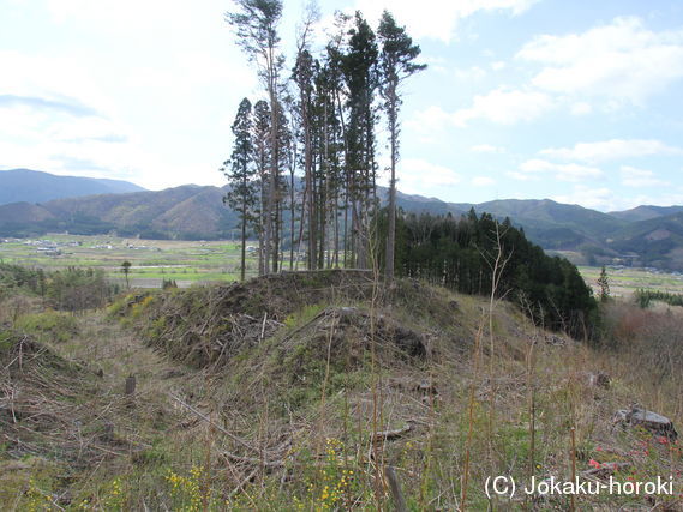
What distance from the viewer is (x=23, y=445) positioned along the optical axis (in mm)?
3547

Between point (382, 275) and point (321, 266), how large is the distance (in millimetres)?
5536

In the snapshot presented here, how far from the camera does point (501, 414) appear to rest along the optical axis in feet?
12.4

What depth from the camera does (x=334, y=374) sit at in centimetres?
539

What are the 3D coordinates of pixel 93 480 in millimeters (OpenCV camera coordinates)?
(-2139, 1929, 2988)

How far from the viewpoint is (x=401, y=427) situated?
11.4 ft

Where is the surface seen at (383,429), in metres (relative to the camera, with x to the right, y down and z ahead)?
(0.39, 1.63, 3.39)

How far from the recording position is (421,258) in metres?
26.2

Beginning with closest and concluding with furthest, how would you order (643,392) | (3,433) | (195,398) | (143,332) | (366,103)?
1. (3,433)
2. (643,392)
3. (195,398)
4. (143,332)
5. (366,103)

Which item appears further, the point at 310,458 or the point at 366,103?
the point at 366,103

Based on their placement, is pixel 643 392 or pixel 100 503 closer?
pixel 100 503

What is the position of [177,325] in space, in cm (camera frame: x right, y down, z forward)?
(-477, 201, 1016)

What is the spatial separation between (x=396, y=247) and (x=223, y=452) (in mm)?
22496

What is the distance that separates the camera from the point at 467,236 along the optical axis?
28.5m

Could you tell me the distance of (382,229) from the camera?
25283 mm

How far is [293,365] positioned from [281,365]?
0.27 metres

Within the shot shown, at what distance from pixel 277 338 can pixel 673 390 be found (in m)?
6.45

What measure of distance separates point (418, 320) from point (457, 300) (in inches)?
280

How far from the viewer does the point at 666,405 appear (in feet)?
15.3

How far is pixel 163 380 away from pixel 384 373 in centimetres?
483

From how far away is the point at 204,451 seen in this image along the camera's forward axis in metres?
3.35

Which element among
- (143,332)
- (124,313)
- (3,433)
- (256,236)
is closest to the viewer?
(3,433)

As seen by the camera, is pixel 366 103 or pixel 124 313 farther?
pixel 366 103
